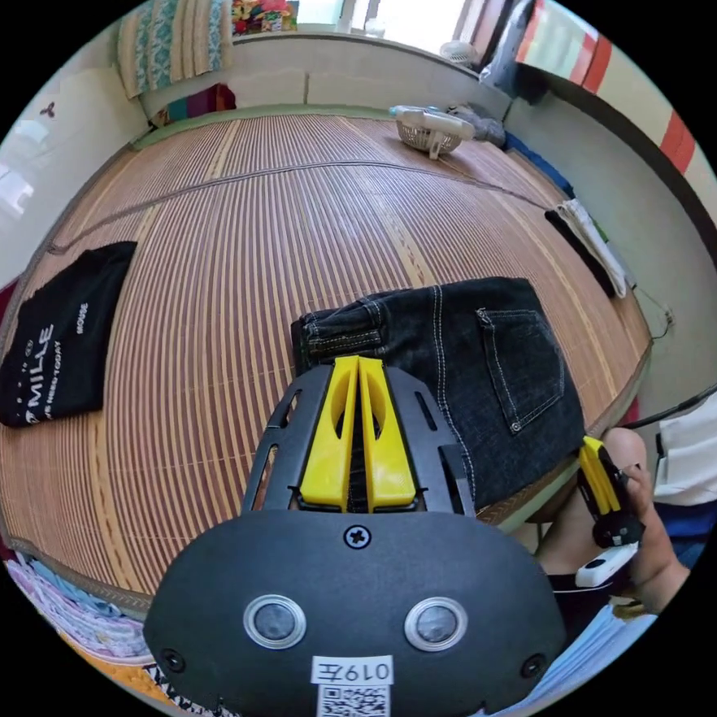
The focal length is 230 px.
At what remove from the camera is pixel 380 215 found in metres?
0.382

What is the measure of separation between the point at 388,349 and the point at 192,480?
254 millimetres

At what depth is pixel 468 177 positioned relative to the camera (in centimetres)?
59.9

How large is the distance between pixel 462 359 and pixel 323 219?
31.9cm

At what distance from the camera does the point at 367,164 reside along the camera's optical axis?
18.86 inches

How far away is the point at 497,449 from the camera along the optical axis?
0.724ft

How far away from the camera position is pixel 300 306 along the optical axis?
0.279m

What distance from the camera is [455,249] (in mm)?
383

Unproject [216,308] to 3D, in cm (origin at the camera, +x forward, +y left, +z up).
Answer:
(26.0, 18.5, 6.6)

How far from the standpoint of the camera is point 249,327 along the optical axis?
10.13 inches

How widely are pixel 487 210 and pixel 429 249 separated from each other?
1.135 feet

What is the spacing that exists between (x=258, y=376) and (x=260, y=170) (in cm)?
51.8

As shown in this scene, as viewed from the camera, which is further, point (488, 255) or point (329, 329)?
point (488, 255)

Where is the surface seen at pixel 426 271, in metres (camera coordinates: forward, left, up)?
(0.342, -0.109, 0.139)

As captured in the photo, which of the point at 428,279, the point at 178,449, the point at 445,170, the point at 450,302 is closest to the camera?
the point at 178,449

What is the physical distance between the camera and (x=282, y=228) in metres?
0.330

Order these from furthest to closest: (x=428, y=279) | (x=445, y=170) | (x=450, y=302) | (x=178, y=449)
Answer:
(x=445, y=170)
(x=428, y=279)
(x=450, y=302)
(x=178, y=449)

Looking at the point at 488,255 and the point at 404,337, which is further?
the point at 488,255

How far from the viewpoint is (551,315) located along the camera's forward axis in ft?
1.256

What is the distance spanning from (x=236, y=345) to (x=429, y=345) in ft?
0.738

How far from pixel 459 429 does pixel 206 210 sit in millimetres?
555

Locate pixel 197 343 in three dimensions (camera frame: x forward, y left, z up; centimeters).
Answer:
(23.8, 19.8, 1.9)
